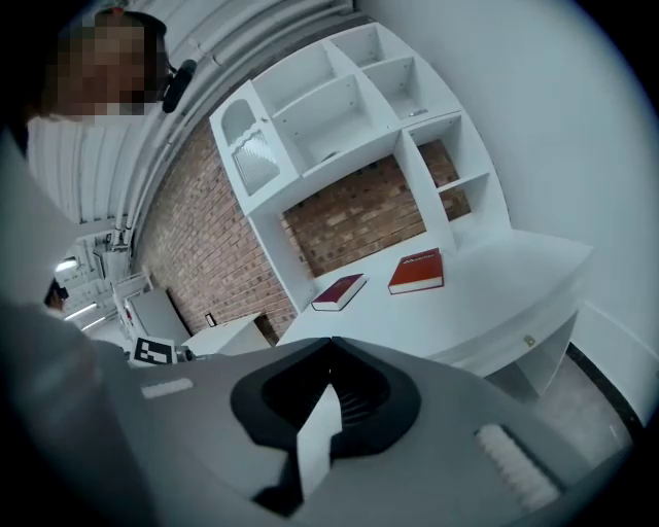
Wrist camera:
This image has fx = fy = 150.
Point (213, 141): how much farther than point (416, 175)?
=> 34.1cm
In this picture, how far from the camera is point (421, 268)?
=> 48.1cm
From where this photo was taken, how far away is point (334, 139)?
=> 66.3cm
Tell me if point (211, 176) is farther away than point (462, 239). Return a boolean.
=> true
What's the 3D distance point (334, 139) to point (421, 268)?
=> 72.6cm
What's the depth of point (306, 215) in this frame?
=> 87.1cm
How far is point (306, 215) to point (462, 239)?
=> 79.9cm
